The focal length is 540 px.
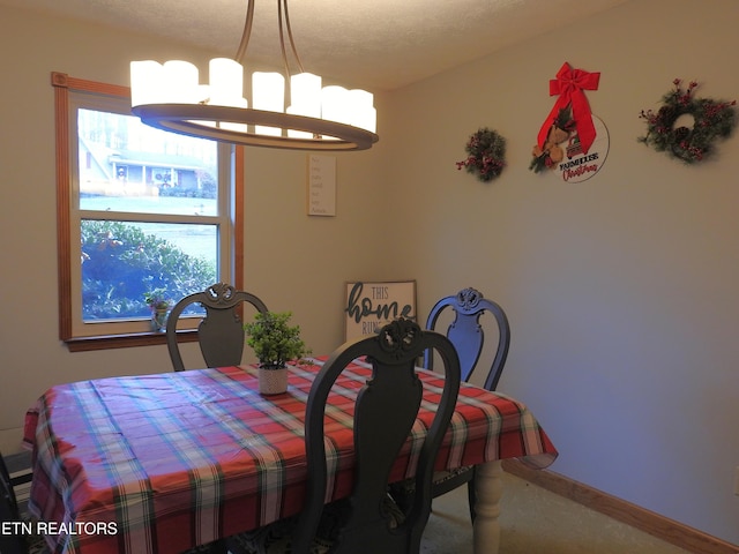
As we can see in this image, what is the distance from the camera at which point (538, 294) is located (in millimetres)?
2814

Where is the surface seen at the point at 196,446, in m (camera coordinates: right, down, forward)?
(-0.43, 0.42, 1.34)

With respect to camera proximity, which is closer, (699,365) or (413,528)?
(413,528)

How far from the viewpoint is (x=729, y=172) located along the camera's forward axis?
6.83 feet

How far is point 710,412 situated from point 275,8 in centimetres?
254

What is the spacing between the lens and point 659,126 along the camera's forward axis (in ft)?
7.35

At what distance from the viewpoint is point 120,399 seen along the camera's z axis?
170cm

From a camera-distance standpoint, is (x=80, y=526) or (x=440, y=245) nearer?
(x=80, y=526)

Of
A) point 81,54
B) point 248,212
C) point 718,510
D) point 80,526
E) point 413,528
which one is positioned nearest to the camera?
point 80,526

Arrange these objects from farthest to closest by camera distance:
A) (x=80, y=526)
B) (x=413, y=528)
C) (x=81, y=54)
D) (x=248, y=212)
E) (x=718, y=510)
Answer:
(x=248, y=212) → (x=81, y=54) → (x=718, y=510) → (x=413, y=528) → (x=80, y=526)

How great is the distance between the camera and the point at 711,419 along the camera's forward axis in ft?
7.09

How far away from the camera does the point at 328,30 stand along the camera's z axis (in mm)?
2658

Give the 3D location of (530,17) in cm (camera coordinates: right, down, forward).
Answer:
(76, -122, 252)

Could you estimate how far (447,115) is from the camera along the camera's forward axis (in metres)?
3.33

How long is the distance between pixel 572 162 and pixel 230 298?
177 cm

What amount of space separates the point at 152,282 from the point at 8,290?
68cm

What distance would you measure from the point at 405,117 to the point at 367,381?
2.75m

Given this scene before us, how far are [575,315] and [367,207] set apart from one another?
1.65 metres

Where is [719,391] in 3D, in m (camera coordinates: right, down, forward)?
(1.40, 0.46, 2.14)

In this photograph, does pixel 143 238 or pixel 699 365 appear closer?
pixel 699 365

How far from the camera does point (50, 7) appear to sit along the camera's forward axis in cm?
247

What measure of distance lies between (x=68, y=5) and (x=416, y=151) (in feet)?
6.81

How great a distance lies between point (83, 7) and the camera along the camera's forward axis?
2.47 metres
